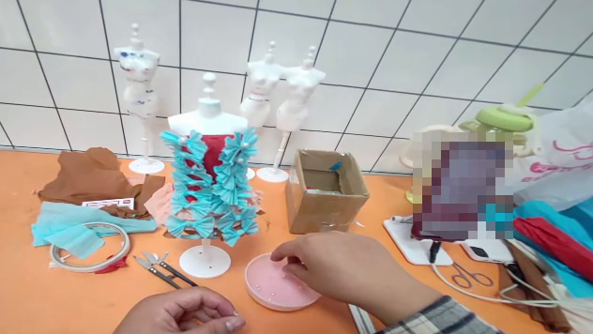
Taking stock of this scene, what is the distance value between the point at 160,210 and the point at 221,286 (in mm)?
152

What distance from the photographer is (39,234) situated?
0.292 meters

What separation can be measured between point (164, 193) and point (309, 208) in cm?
19.4

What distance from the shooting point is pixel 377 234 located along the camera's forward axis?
46.8 centimetres

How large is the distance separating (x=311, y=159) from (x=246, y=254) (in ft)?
0.763

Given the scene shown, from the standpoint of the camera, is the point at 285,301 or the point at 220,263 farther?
the point at 220,263

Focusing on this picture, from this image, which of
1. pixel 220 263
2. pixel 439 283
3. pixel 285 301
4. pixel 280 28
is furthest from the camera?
pixel 280 28

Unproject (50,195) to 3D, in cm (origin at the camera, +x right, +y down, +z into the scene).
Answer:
(-35.0, 4.7, 36.4)

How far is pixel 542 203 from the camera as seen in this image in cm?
53.1

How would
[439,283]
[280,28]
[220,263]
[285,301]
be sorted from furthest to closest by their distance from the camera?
[280,28]
[439,283]
[220,263]
[285,301]

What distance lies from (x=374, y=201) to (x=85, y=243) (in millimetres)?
473

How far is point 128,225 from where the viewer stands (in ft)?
1.108

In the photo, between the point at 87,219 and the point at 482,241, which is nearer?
the point at 87,219

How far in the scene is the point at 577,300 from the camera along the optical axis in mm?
376

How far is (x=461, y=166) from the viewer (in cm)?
42.2

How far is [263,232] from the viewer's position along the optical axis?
0.410 meters

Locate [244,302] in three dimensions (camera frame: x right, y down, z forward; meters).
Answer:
(-0.054, 0.193, 0.284)

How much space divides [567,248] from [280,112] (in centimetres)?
44.3

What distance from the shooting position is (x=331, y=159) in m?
0.501

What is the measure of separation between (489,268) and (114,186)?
1.843 ft

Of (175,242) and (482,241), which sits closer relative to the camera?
(175,242)

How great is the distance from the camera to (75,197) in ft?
1.187

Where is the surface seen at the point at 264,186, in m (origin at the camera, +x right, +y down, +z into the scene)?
(-0.058, 0.047, 0.533)
